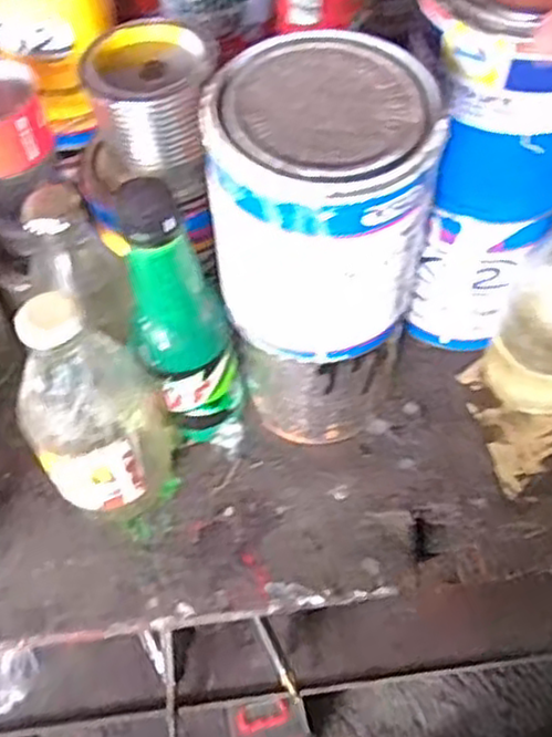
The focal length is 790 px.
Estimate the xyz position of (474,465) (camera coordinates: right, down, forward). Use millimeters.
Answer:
(125, 61, 501)

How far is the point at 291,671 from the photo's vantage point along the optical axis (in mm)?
989

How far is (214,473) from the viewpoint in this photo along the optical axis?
0.504m

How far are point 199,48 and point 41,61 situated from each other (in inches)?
4.21

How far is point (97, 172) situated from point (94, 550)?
22.3 cm

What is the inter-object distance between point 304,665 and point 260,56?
83.1cm

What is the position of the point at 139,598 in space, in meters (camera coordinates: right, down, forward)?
(-0.078, 0.131, 0.468)

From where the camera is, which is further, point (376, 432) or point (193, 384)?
point (376, 432)

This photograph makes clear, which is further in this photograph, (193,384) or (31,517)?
(31,517)

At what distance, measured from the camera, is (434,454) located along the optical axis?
1.658ft

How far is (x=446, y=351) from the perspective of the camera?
54.3cm

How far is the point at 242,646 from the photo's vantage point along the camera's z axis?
3.388ft

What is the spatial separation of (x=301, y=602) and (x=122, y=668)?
2.025ft

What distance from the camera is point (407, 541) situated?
0.479 m

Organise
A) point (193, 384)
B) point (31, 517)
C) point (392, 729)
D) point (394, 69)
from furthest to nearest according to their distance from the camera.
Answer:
point (392, 729) > point (31, 517) > point (193, 384) > point (394, 69)

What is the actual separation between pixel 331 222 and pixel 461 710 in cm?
116.0

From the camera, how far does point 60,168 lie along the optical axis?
500 millimetres

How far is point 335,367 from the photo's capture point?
0.436 m

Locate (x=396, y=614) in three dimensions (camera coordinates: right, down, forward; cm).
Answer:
(15.3, 30.9, 101.8)

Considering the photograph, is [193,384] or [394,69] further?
[193,384]

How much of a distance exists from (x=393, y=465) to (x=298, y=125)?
0.251m

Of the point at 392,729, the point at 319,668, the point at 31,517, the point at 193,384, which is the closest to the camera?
the point at 193,384

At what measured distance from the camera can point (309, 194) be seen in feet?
1.020
